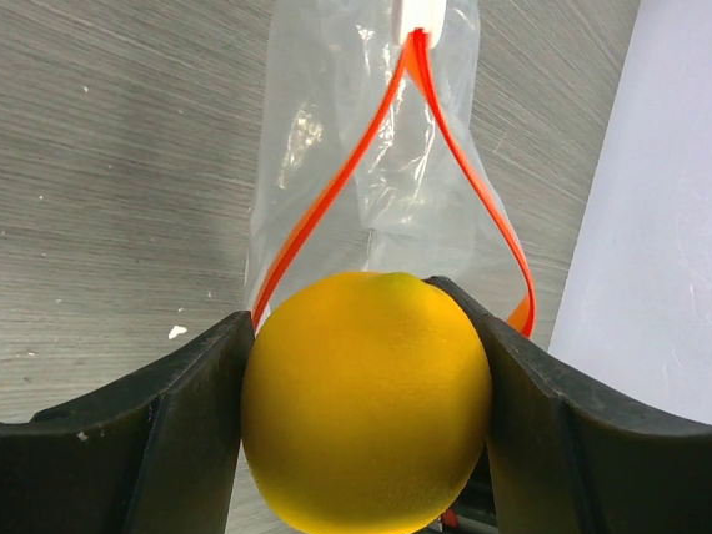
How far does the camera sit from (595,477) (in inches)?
2.68

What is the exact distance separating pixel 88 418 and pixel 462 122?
38.8 centimetres

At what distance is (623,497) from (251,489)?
12.76 inches

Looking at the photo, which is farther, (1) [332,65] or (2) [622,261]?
(2) [622,261]

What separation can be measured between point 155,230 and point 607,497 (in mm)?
244

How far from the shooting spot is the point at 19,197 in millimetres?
215

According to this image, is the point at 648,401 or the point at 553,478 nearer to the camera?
the point at 553,478

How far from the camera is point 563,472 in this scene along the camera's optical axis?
0.079 m

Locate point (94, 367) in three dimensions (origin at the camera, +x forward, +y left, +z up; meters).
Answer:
(0.251, 0.133, -0.051)

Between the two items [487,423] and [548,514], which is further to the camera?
[487,423]

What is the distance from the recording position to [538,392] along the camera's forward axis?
9.0cm

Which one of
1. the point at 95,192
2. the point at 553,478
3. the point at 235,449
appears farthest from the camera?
the point at 95,192

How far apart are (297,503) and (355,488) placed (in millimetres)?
14

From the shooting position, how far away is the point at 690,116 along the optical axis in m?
0.601

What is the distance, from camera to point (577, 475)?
0.074m

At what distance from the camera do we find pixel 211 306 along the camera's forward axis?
0.290 metres

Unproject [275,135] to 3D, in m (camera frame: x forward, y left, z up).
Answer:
(0.294, 0.048, 0.079)

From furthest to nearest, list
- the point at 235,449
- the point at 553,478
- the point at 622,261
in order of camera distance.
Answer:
the point at 622,261
the point at 235,449
the point at 553,478

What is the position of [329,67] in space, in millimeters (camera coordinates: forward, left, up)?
(304, 16, 123)

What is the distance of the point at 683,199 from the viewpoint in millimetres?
596

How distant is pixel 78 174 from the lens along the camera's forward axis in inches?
9.00

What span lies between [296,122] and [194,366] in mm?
226

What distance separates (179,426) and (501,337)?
7.7 centimetres
